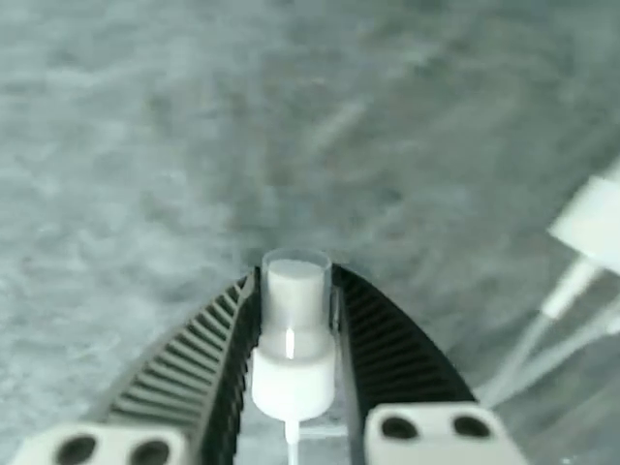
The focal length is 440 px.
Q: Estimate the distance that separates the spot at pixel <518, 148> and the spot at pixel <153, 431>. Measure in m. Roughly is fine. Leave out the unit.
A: 0.11
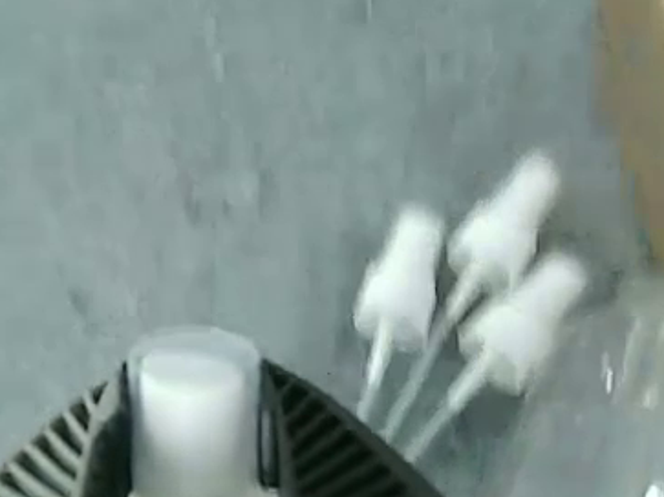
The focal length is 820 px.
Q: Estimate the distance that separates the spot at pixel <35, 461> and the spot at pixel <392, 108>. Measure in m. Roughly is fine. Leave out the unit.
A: 0.21
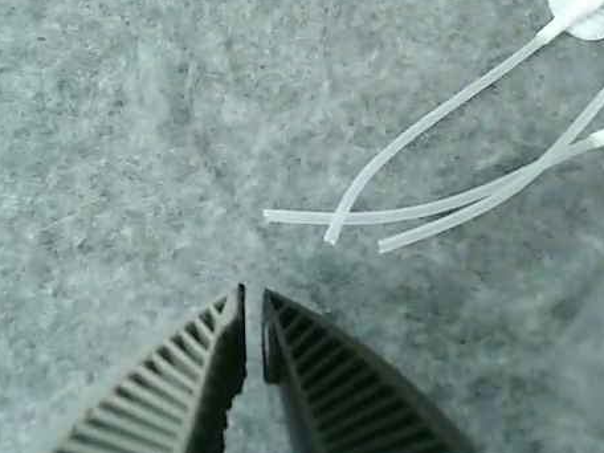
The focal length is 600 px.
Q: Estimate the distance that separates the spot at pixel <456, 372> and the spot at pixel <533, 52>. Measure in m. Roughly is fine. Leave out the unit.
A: 0.10
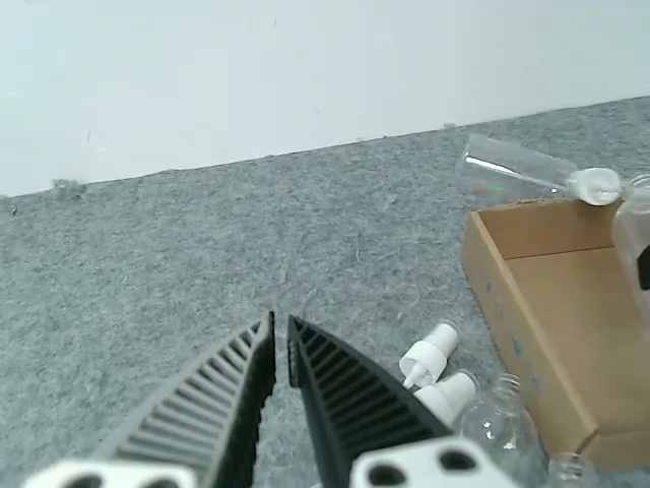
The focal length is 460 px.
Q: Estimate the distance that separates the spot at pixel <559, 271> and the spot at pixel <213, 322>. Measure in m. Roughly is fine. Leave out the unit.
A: 0.30
